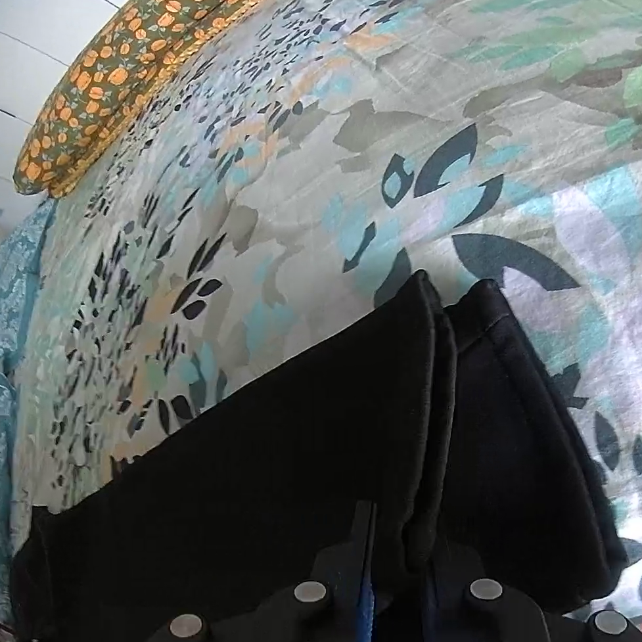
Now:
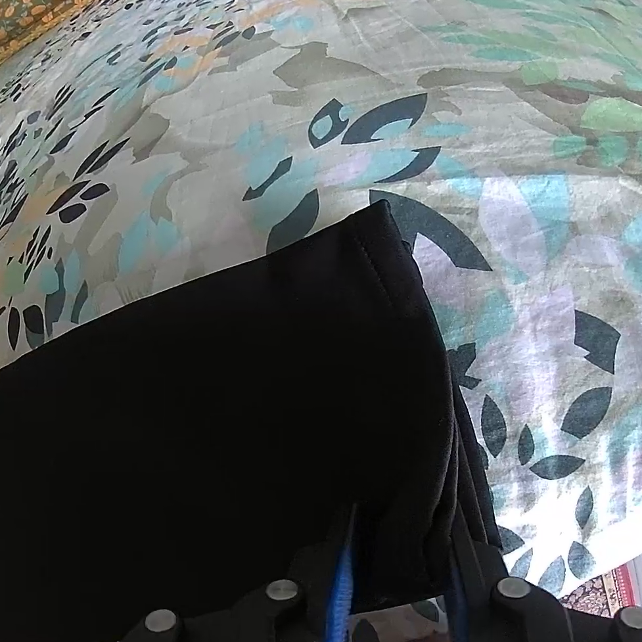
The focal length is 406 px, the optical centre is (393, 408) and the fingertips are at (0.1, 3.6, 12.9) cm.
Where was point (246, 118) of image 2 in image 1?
[324, 193]
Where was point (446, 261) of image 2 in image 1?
[536, 287]
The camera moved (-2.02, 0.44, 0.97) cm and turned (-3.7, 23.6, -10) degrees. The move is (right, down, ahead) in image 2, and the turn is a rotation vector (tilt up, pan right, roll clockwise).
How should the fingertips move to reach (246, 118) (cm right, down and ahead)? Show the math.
In image 1: (324, 193)
Lens distortion: too large to triangulate
Estimated depth ≈ 18.6 cm
Right of the camera ≈ -8.9 cm
Down from the camera ≈ -17.5 cm
From the fingertips = (right, down, depth) - fingertips = (-8.9, -17.5, 18.6) - (0.1, 3.6, 12.9) = (-9.0, -21.1, 5.7) cm
Between the fingers? no
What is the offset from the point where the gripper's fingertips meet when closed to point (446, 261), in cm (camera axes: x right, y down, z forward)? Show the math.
In image 1: (536, 287)
Lens distortion: too large to triangulate
Estimated depth ≈ 15.8 cm
Right of the camera ≈ 2.2 cm
Down from the camera ≈ -6.1 cm
From the fingertips = (right, down, depth) - fingertips = (2.2, -6.1, 15.8) - (0.1, 3.6, 12.9) = (2.1, -9.7, 2.9) cm
Between the fingers? no
